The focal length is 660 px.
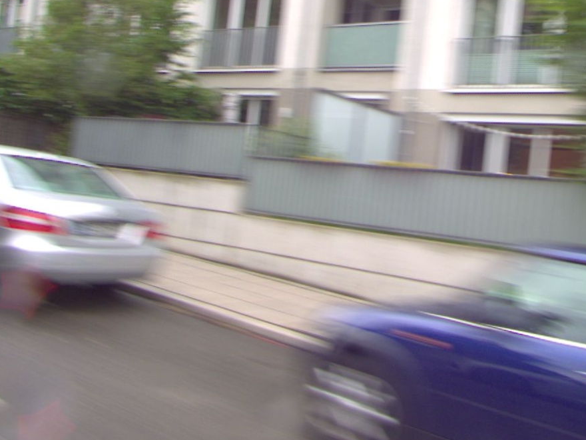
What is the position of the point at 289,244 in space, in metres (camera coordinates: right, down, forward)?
(-0.03, 0.34, 9.92)

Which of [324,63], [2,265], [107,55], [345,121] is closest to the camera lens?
[2,265]

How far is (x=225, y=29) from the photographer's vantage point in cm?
1758

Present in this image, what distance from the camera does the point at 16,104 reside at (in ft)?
53.3

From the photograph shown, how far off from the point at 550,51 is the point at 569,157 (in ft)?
34.7

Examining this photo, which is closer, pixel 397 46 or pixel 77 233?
pixel 77 233

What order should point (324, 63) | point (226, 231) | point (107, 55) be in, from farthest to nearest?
point (324, 63)
point (107, 55)
point (226, 231)

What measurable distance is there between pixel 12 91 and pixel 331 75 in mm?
7108

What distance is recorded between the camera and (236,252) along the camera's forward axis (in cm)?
1064

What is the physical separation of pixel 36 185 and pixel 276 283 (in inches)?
140

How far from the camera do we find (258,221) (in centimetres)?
1039

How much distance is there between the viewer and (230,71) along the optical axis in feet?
57.1

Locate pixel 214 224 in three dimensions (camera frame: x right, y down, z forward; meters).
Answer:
(-1.22, 0.06, 10.99)

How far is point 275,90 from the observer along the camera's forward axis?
15897mm

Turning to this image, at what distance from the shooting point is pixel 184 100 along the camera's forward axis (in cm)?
1652

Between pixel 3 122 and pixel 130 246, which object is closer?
pixel 130 246

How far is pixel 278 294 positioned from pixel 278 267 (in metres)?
1.41

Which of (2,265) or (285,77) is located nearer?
(2,265)

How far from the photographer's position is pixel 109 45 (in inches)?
538

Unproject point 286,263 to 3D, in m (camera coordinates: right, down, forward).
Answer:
(-0.06, 0.61, 9.92)

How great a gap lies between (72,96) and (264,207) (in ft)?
28.6

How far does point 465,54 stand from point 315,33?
3.90 meters

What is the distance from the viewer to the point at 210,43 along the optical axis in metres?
18.3
